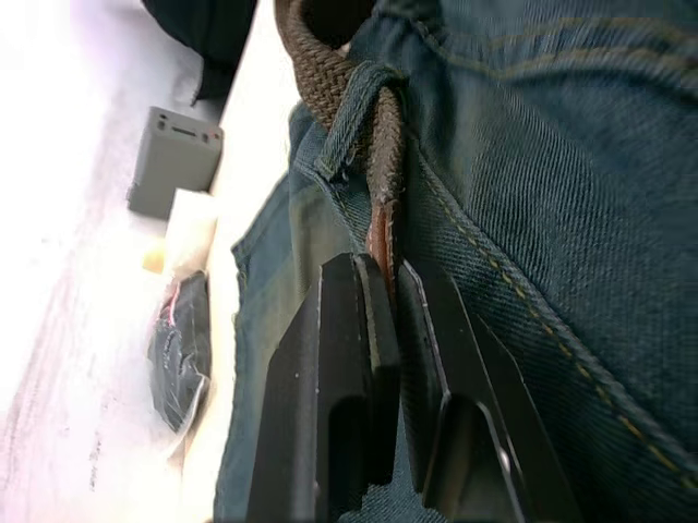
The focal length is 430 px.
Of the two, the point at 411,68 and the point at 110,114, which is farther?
the point at 110,114

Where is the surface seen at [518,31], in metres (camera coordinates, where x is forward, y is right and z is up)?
(0.102, 0.042, 0.055)

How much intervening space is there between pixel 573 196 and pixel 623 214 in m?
0.010

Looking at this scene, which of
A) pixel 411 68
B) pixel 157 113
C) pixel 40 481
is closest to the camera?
pixel 411 68

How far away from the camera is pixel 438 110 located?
120mm

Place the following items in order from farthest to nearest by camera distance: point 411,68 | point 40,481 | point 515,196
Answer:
point 40,481 > point 411,68 > point 515,196

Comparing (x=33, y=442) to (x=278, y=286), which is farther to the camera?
(x=33, y=442)

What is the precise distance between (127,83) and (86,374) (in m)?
0.610

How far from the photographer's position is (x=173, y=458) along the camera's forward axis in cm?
51.3

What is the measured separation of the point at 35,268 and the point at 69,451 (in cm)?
26.4

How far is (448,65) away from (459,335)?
0.296ft

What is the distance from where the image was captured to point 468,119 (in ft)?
0.366

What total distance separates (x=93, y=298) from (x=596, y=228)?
2.174 feet

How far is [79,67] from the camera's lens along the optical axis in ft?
2.744

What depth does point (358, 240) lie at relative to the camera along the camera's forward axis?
0.414 ft

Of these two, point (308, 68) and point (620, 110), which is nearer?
point (620, 110)

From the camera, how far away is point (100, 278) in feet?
2.044

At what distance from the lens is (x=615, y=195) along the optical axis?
0.076 metres

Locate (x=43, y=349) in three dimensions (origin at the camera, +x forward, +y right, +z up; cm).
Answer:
(53.8, -38.2, -11.4)

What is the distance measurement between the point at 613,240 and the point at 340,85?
9.2 cm

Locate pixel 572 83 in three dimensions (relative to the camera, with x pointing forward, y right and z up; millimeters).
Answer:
(87, 47, 36)

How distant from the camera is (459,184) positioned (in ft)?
0.352

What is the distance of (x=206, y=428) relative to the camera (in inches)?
17.44
